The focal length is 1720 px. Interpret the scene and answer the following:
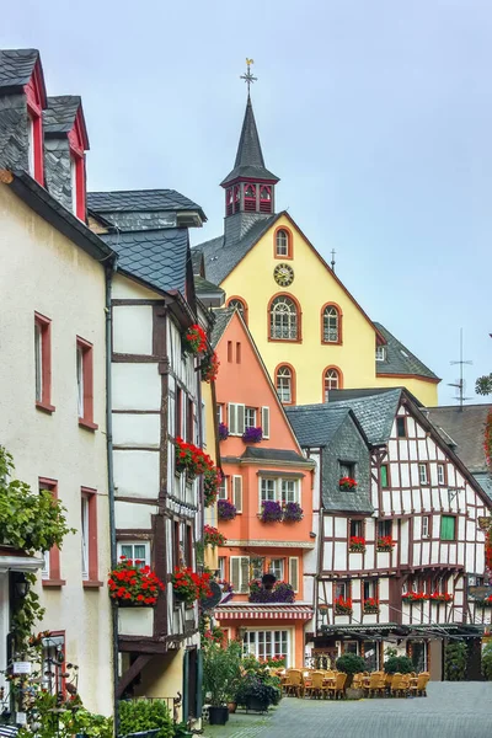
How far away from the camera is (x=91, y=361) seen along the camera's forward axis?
77.3ft

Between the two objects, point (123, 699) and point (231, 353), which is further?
point (231, 353)

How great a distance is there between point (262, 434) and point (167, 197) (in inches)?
1061

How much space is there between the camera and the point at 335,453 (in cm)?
5941

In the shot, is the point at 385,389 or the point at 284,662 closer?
the point at 284,662

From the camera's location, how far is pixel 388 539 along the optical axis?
2408 inches

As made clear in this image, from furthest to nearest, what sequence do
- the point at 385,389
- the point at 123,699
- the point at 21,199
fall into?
the point at 385,389
the point at 123,699
the point at 21,199

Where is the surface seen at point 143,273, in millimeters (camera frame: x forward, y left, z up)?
(25984, 1549, 1438)

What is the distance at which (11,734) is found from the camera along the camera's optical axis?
15203mm

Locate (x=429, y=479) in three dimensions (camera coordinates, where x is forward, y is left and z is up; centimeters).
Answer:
(6359, -679, -406)

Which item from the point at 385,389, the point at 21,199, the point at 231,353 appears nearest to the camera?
the point at 21,199

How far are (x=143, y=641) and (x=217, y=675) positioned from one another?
11526mm

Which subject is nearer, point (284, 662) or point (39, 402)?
point (39, 402)

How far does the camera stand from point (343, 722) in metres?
36.8

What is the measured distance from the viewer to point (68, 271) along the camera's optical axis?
2202 cm

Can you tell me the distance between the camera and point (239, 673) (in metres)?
37.8

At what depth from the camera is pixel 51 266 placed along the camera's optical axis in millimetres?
21078

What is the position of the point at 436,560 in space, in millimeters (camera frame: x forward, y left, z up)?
(63375, -6992, -7038)

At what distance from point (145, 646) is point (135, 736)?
1.59m

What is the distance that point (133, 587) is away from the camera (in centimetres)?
2420

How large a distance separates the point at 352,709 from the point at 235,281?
39.5 meters

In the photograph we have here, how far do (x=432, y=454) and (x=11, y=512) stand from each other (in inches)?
1875

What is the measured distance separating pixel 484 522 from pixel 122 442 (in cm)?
875
